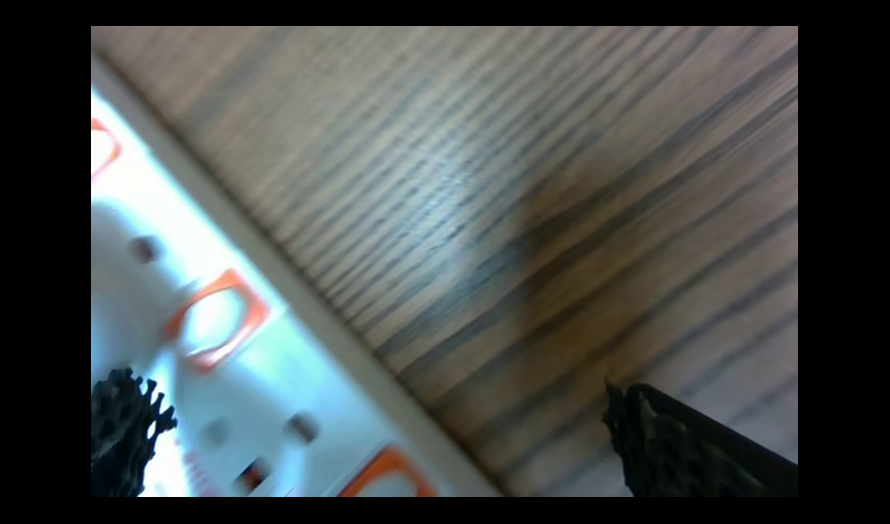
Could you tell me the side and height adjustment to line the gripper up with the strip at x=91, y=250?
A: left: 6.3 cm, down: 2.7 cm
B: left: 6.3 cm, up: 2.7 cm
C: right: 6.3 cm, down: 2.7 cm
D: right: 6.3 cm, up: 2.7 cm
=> B
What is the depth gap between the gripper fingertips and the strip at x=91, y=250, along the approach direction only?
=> 1.6 cm
